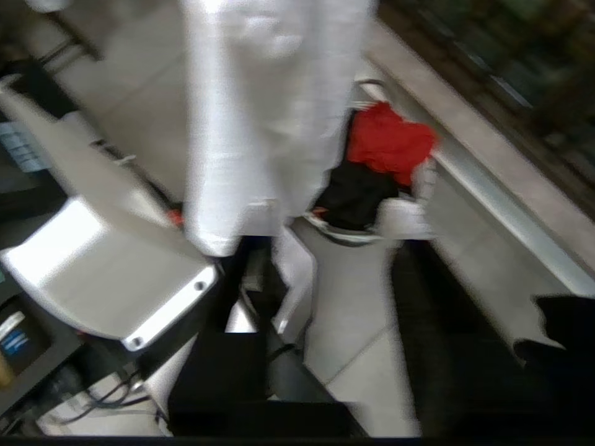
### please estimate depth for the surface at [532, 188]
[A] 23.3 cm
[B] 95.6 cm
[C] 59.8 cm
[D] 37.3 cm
[B]

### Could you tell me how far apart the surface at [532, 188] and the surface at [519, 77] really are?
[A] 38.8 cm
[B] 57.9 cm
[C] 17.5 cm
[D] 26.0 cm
[D]

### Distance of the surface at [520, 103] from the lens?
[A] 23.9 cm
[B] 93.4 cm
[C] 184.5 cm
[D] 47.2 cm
[B]

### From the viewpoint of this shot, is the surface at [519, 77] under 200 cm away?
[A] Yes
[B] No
[A]

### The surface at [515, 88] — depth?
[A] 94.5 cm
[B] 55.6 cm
[A]

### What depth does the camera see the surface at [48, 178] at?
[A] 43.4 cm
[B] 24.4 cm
[B]

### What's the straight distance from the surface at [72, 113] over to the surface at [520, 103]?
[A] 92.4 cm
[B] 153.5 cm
[A]

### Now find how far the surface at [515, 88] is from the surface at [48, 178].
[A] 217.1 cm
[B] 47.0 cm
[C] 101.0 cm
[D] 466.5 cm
[C]

